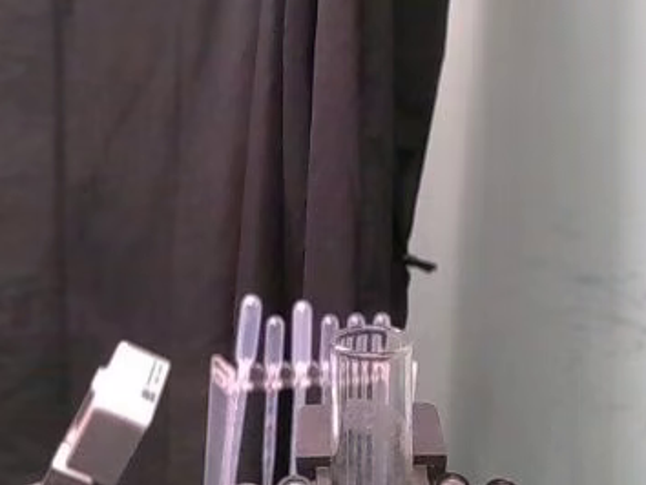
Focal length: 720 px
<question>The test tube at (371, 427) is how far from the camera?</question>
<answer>Approximately 14.9 centimetres</answer>
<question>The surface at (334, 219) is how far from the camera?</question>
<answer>Approximately 91.3 centimetres</answer>
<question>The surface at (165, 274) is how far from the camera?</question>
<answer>Approximately 119.4 centimetres</answer>
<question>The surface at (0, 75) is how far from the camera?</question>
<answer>Approximately 110.0 centimetres</answer>
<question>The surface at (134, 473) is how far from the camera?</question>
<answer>Approximately 123.1 centimetres</answer>
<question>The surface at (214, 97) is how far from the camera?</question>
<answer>Approximately 112.5 centimetres</answer>
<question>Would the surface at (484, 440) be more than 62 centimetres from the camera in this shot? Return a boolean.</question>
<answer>True</answer>
